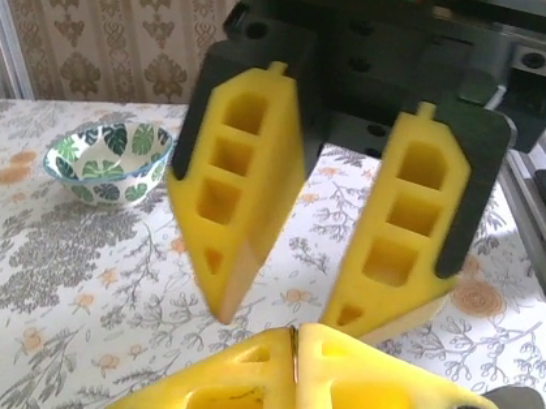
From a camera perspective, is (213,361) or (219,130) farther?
(219,130)

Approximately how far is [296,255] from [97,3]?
518mm

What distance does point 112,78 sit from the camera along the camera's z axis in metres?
0.79

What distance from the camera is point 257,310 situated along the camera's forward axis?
1.270 ft

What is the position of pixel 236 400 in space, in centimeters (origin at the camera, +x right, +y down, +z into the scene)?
(-0.5, 2.8, 7.5)

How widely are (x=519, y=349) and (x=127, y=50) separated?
0.65 metres

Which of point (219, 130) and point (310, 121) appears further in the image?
point (310, 121)

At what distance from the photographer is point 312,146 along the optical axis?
0.17 meters

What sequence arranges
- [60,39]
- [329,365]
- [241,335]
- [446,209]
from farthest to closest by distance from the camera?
[60,39]
[241,335]
[446,209]
[329,365]

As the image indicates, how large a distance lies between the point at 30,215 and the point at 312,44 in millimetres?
450

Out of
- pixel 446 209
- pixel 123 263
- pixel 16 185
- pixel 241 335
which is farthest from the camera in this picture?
pixel 16 185

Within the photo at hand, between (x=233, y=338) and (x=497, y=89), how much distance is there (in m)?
0.29

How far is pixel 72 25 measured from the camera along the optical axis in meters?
0.75

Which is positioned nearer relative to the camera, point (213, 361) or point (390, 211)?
point (213, 361)

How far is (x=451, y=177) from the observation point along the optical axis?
4.52 inches

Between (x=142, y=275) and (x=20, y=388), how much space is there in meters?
0.12

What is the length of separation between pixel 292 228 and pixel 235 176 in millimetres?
342

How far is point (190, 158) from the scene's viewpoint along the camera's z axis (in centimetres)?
13.1

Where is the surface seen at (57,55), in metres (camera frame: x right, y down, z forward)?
(-0.334, -0.232, 0.780)

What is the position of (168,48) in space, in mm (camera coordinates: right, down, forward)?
(-154, -230, 739)

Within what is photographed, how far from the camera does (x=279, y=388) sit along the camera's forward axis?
0.232 feet

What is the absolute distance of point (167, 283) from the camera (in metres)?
0.42

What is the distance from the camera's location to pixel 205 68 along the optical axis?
133mm
